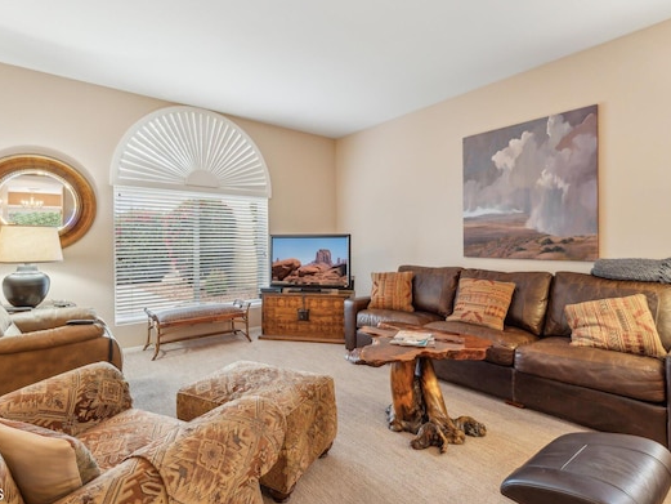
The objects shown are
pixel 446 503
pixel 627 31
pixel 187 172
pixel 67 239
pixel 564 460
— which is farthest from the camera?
pixel 187 172

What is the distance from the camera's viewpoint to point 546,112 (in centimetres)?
343

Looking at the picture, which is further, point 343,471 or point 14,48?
point 14,48

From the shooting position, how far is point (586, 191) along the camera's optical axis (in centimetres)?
318

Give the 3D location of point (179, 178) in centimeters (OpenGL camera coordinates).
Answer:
(-189, 89, -430)

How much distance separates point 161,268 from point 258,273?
1.29 meters

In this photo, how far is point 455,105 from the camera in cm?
415

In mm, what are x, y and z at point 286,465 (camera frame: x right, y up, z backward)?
(-229, -984, -1684)

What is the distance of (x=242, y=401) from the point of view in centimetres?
121

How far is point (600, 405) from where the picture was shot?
2.32 m

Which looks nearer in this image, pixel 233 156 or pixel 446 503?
pixel 446 503

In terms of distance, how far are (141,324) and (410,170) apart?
12.2 feet

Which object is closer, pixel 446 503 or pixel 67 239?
pixel 446 503

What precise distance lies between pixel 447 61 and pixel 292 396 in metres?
3.14

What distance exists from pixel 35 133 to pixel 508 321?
4768mm

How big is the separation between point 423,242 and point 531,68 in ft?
6.88

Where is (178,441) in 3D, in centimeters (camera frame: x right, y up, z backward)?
(-42, -50, -96)

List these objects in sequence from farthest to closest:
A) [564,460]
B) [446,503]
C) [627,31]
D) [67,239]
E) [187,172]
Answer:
[187,172] > [67,239] > [627,31] > [446,503] > [564,460]

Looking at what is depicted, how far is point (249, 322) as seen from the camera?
15.9ft

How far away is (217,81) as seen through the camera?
11.9ft

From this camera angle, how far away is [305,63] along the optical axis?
3.29m

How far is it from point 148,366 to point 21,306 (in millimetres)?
1186

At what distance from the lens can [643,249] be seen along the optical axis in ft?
9.64
